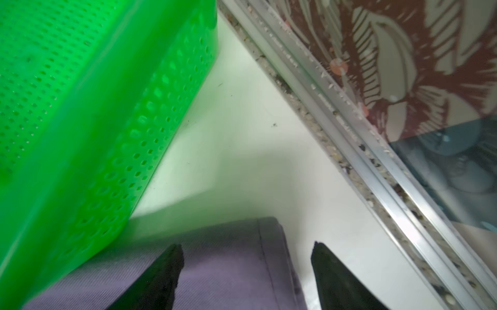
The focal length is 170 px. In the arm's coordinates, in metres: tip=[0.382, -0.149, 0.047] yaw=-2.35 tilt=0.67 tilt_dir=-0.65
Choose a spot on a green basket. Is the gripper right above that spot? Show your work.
Green basket: at (76, 84)
Spot straight below the gripper: (252, 236)
Gap right in the image ≈ -0.038 m
Gap up in the image ≈ 0.055 m
Image right, in the arm's axes = (cos(yaw), sin(yaw)) = (cos(-2.35), sin(-2.35)) = (-0.703, -0.711)
Image up, in the arm's axes = (-sin(yaw), cos(yaw)) = (0.711, -0.703)
Move = gap right · image right + gap up · image up = -0.038 · (-0.703, -0.711) + 0.055 · (0.711, -0.703) = (0.066, -0.012) m
Goal = tip + move = (0.382, -0.149) + (0.066, -0.012) = (0.448, -0.161) m
Distance to move = √(0.066² + (-0.012)²) = 0.067 m
Lined up (within 0.02 m)? 0.067 ≥ 0.02, so no
